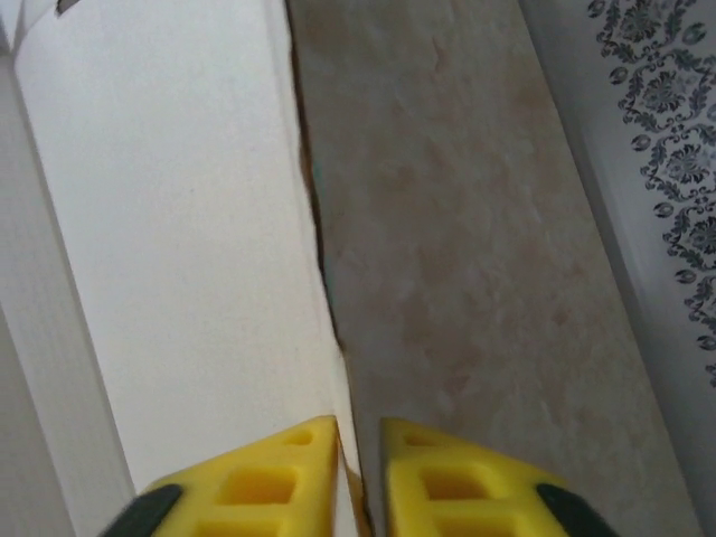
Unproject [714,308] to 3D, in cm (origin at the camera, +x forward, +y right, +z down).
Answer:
(35.7, 29.2, 2.9)

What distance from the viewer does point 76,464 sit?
0.193 m

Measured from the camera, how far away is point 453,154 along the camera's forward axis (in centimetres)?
32.7

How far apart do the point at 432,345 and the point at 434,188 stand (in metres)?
0.110

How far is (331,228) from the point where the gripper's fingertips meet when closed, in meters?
0.191

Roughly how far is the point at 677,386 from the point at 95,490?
0.454 m

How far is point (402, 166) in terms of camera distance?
0.304 meters

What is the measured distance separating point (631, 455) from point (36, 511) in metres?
0.413

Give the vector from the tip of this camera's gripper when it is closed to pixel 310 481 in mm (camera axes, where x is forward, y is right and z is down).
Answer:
(-27, -8, -4)

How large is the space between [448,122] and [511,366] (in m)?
0.187

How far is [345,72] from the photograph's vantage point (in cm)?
29.5

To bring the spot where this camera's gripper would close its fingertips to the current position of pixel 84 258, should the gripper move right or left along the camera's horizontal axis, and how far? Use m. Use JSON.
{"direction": "left", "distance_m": 0.107}

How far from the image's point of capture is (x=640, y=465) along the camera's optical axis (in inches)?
14.57

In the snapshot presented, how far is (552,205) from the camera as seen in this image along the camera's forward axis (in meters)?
0.368

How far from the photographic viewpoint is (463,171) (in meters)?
0.329

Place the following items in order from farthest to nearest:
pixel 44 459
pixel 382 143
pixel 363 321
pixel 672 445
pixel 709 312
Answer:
pixel 672 445
pixel 709 312
pixel 382 143
pixel 363 321
pixel 44 459

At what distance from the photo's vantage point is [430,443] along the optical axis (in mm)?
81

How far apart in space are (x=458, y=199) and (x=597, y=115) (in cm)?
17.7

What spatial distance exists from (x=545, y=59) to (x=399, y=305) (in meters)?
0.290

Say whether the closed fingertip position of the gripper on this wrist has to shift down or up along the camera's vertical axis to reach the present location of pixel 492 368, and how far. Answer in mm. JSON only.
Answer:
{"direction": "down", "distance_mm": 33}

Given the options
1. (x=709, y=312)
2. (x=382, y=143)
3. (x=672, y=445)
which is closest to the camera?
(x=382, y=143)

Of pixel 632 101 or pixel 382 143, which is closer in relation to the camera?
pixel 382 143

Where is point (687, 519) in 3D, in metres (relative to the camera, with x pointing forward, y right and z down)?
(0.388, 0.293, 0.219)

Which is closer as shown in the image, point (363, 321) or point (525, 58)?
point (363, 321)

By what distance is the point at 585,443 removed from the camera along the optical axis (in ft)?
1.131

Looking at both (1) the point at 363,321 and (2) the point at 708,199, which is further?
(2) the point at 708,199

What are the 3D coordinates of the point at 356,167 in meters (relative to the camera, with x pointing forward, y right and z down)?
(0.288, -0.001, -0.069)
